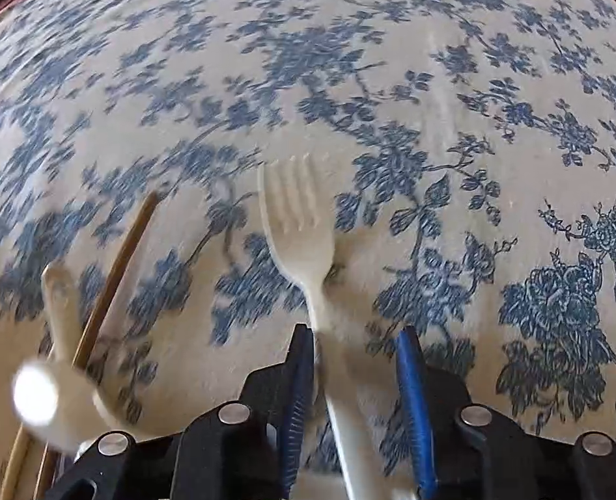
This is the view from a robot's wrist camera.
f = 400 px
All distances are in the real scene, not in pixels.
Point [514, 173] and point [356, 28] sit about 158 millimeters from each other.
The straight-line distance between point [158, 340] and point [155, 253] is 39 millimeters.
Between point [285, 161] and point [546, 347], the one that lies farther from the camera is point [285, 161].
Point [514, 173] lies at roughly 167 millimeters from the camera.
In the depth comparison of point [155, 253] and point [325, 341], the closer one is point [325, 341].
